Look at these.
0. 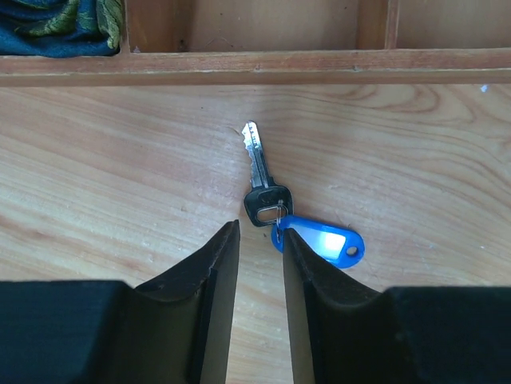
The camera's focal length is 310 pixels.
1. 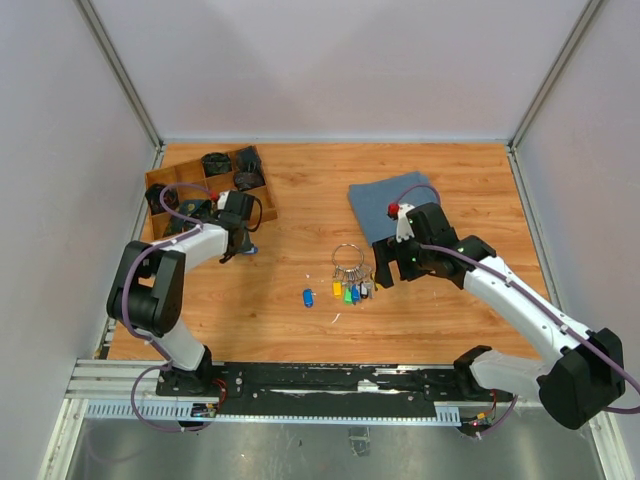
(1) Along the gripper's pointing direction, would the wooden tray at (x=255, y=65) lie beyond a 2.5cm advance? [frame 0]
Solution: No.
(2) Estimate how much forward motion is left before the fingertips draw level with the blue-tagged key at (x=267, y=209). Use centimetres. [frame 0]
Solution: 1.5cm.
